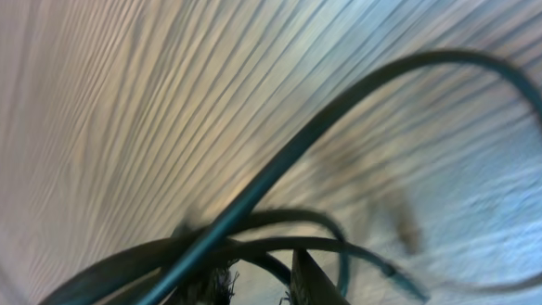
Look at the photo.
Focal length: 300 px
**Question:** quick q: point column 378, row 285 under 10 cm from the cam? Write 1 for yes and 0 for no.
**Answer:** 0

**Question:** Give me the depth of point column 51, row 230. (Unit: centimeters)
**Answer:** 35.0 cm

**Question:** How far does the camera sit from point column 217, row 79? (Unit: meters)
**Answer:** 0.172 m

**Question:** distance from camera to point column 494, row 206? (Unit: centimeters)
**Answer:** 13.0 cm

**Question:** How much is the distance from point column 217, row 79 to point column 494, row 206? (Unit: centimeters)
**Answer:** 14.8 cm

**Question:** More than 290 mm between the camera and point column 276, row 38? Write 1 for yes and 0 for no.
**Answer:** 0

